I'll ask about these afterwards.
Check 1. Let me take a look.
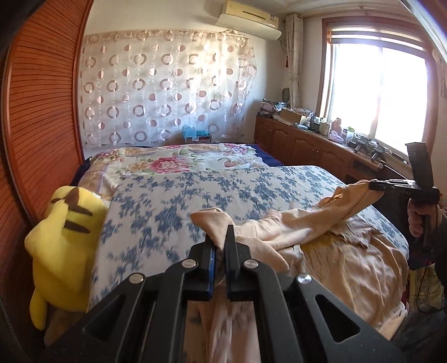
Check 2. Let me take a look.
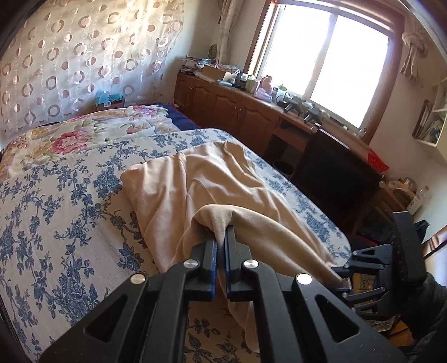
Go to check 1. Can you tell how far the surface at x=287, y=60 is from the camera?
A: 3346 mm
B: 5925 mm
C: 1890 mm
C
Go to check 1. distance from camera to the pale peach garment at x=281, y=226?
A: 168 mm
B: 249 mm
B
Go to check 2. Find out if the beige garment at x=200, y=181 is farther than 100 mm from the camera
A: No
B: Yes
B
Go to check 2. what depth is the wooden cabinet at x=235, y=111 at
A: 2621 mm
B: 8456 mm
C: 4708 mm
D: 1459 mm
D
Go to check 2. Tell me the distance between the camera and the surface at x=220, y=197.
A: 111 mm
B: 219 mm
B
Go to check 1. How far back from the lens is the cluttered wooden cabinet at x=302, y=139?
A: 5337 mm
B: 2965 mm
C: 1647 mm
C
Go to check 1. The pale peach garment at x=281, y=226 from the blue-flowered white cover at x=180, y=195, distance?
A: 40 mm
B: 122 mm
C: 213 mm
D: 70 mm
C
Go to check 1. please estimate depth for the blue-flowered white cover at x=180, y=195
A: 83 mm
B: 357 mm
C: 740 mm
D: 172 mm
B
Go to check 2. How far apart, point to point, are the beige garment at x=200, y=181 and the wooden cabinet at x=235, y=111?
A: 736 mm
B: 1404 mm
B
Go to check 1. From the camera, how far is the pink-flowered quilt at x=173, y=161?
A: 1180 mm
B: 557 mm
A
